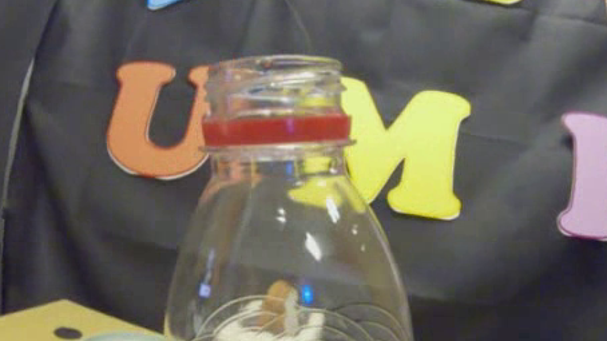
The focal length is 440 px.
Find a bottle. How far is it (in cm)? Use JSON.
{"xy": [286, 308], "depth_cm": 8.9}
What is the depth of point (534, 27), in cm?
80.2
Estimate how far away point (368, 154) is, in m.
0.834
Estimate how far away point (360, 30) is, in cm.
86.8
